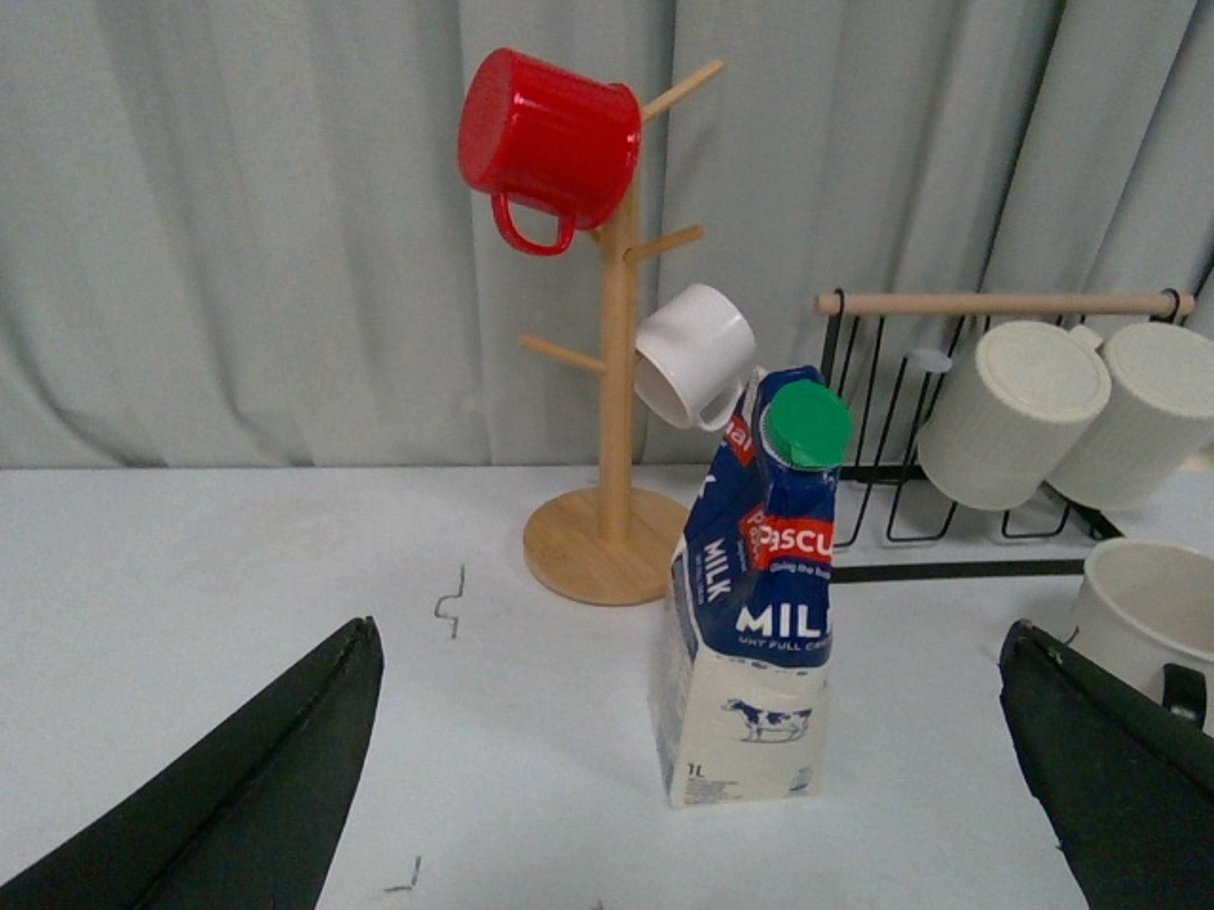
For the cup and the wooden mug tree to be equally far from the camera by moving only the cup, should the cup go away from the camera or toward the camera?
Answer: Away from the camera.
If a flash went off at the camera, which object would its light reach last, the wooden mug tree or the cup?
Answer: The wooden mug tree.
